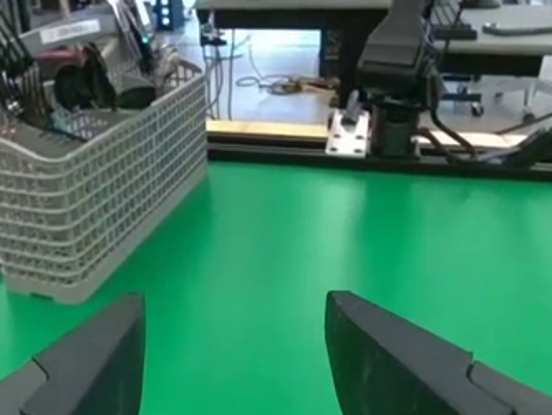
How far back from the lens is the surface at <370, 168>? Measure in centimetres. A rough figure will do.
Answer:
70
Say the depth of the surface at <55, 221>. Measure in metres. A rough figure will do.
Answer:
0.41
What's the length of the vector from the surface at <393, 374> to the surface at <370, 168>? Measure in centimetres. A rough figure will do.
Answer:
63
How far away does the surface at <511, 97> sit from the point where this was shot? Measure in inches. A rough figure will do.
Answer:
147
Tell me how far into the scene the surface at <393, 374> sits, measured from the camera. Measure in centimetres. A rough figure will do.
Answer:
8
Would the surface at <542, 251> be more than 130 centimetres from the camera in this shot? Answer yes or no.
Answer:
No
